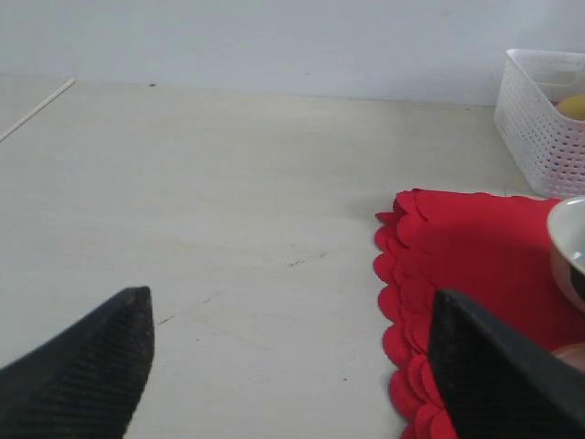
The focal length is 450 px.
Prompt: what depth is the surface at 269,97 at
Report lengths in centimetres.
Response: 62.3 centimetres

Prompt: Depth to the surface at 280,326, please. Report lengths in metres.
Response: 0.312 metres

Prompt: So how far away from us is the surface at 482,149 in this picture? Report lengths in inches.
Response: 20.6 inches

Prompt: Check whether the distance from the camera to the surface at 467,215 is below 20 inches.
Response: Yes

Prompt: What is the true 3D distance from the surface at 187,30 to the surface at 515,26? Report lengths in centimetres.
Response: 41.2 centimetres

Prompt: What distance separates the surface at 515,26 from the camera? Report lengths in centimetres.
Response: 55.3 centimetres

